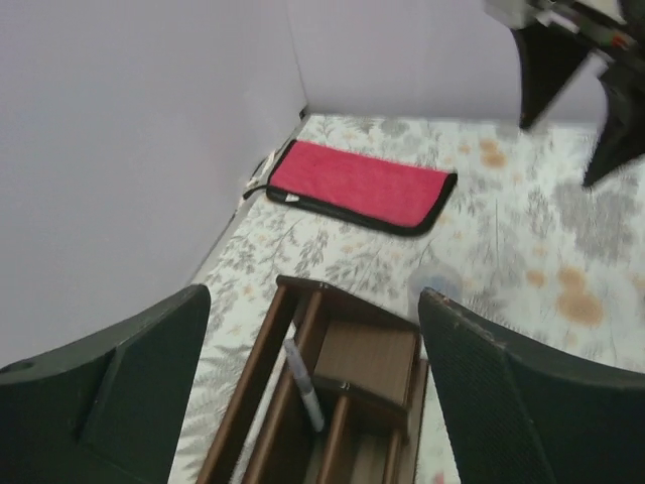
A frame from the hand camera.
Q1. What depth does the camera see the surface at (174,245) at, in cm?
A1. 57.3 centimetres.

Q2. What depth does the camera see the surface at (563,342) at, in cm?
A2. 41.0 centimetres.

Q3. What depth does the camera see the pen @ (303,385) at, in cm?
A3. 32.0 centimetres.

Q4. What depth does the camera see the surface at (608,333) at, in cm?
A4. 40.6 centimetres.

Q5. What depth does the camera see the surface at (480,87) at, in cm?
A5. 71.3 centimetres.

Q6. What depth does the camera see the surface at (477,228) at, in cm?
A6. 53.1 centimetres.

